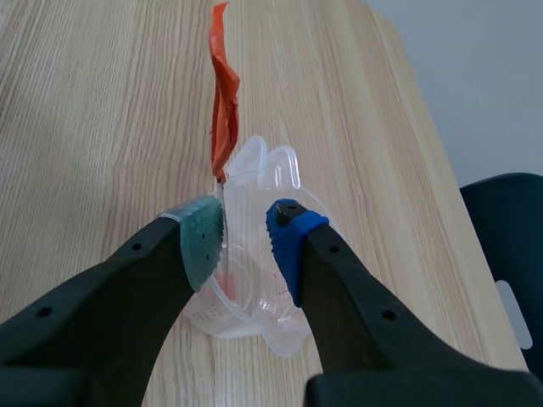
### Estimate, in the real 3D scene, the distance from point <92, 344> to point <279, 370>. (in millimeters) Leave out the unit.
203

### So how far away from us is point <519, 56> in this picture? (in millimeters) Leave out the unit.
597

### At what distance from the camera does point <315, 101> appear? (in millimeters) Leave out the unit.
417

### Report the depth value at point <50, 137>. (in millimeters) Leave out the unit.
234

### How far does point <92, 344> lie from the point of view of this shot? (in millimeters) Leave out the unit.
66

